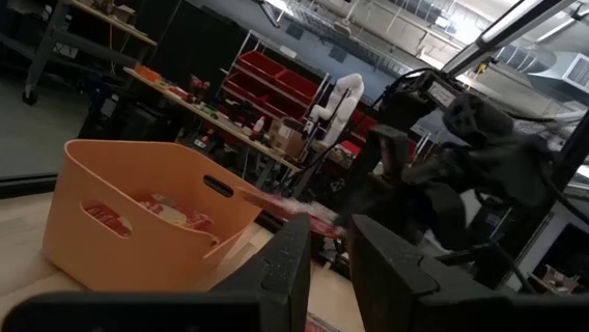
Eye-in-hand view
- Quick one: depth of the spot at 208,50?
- Its depth is about 423 centimeters.
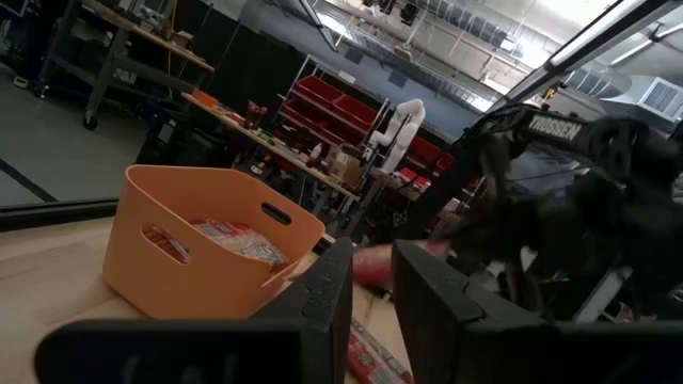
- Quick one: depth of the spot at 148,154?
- Its depth is about 305 centimeters.
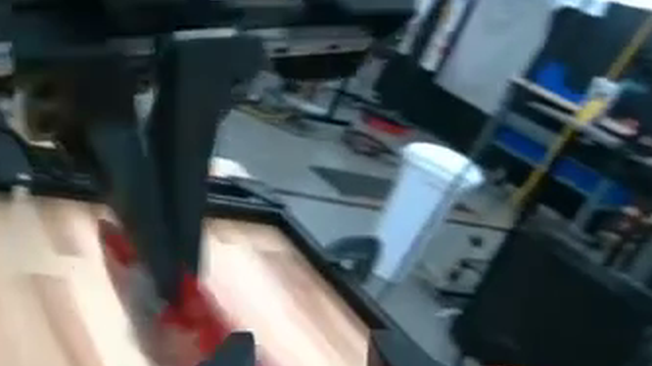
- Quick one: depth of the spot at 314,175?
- Its depth is about 383 centimeters.
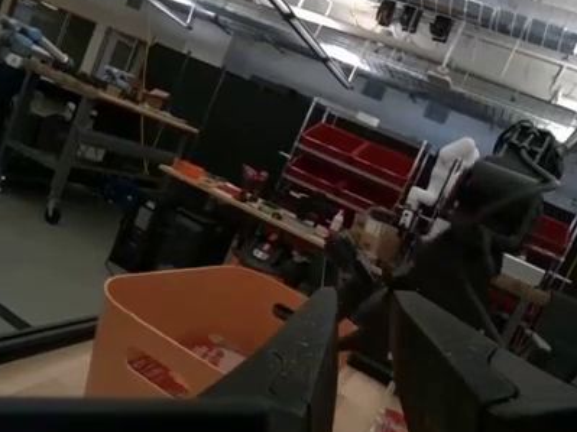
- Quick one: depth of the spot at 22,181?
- Its depth is about 396 centimeters.
